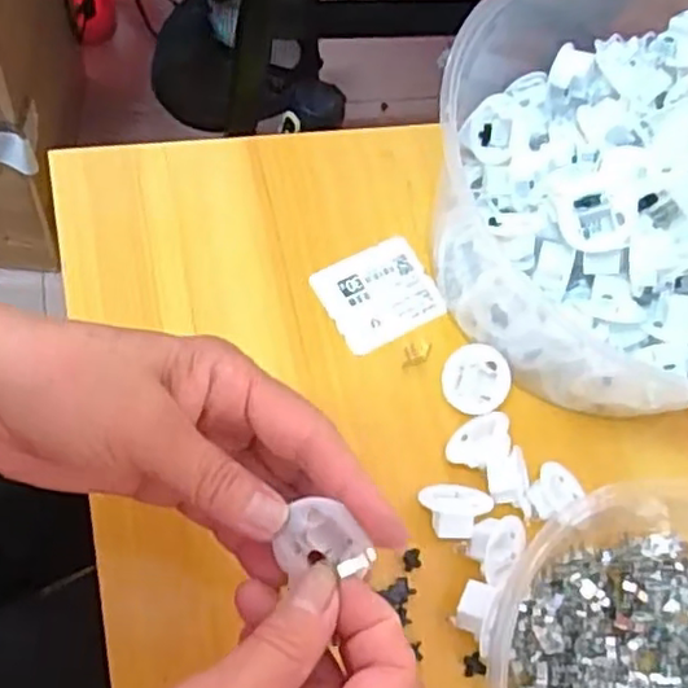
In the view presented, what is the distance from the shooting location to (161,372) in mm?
247

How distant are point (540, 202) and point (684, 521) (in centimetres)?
16.5

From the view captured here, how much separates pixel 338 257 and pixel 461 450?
0.117m

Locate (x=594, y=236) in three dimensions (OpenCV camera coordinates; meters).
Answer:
(0.114, -0.049, 0.363)

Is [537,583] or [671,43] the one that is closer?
[537,583]

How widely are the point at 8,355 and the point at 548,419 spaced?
0.903 ft

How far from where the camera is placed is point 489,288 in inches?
14.64

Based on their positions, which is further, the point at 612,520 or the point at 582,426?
the point at 582,426

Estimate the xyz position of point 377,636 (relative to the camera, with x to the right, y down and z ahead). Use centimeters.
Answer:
(1.0, 8.9, 23.4)

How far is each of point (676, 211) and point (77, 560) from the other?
1.214 feet

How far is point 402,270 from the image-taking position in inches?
16.08

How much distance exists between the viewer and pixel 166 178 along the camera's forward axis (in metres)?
0.402

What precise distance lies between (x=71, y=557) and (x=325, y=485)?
10.40 inches

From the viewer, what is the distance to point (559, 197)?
1.199 ft

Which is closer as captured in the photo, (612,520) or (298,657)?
(298,657)

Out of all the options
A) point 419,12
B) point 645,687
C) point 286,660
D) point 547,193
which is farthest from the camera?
point 419,12

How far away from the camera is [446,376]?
382 mm

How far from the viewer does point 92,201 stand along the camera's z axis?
15.66 inches

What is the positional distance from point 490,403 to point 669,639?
5.08 inches

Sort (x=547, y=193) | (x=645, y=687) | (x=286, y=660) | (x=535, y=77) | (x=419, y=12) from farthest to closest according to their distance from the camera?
(x=419, y=12), (x=535, y=77), (x=547, y=193), (x=645, y=687), (x=286, y=660)

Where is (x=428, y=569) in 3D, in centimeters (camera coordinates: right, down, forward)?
(3.7, 10.1, 34.9)

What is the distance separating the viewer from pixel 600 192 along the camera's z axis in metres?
0.357

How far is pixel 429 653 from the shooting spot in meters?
0.341
